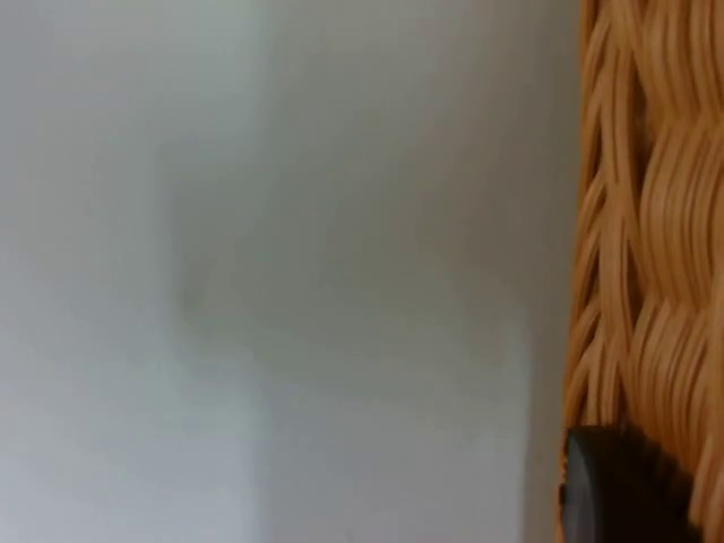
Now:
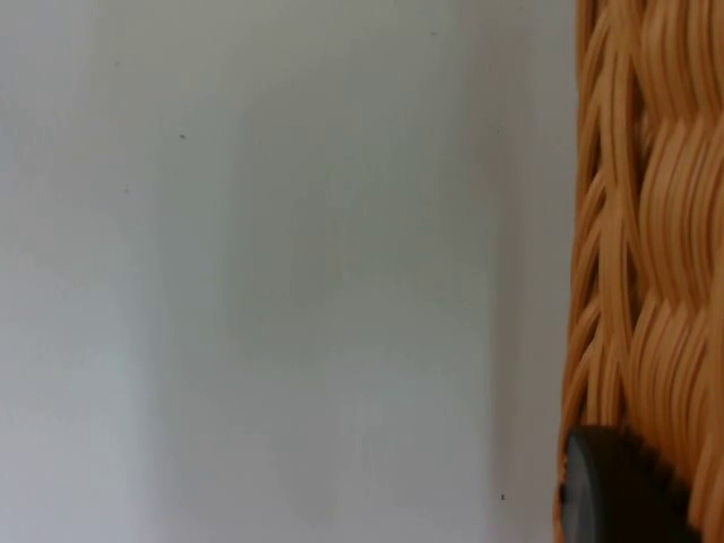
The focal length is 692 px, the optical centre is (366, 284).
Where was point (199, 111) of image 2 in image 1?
[369, 508]
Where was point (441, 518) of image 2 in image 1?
out of view
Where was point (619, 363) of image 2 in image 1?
moved
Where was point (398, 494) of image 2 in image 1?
out of view
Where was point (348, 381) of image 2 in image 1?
out of view
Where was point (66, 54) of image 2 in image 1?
[221, 505]
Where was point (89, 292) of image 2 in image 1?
out of view
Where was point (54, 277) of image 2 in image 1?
out of view
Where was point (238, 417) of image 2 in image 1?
out of view
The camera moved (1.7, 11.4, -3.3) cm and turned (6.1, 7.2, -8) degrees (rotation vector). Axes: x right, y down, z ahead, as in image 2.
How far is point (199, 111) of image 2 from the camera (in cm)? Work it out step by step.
Same point in image 1: (369, 508)
Lens distortion: small
Without the rotation = (369, 508) rotated by (-6.1, -7.2, 8) degrees = (242, 587)
Shift in y = 587 − 111 = 476 px
Pixels from centre = 587 − 284 = 303 px
Depth = (focal length × move down − pixels from centre × move ahead) / shift = (692 × 11.4 − 303 × (-3.3)) / 476 = (7888.8 − (-999.9)) / 476 = 8888.7 / 476 = 18.7 cm
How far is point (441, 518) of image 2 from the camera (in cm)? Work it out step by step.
Same point in image 1: out of view, so can't triangulate
Depth ≈ 24.0 cm
